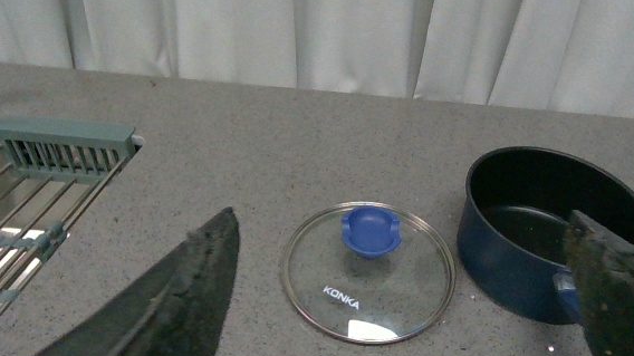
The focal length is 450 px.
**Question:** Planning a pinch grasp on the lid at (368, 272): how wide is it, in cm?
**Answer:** 16.6

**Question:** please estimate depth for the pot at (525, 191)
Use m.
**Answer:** 0.509

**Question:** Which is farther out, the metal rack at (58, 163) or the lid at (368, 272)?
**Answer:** metal rack

